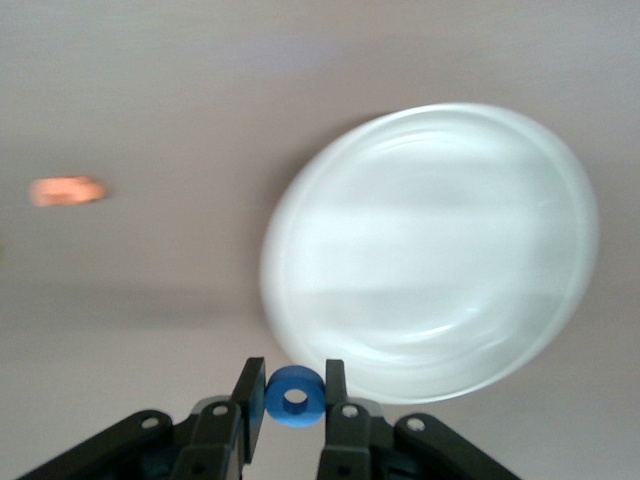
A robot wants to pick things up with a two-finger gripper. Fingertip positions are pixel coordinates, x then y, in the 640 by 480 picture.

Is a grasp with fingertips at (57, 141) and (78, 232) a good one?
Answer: Yes

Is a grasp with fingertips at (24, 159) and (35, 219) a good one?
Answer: No

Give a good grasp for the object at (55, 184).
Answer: [[55, 158], [70, 218]]

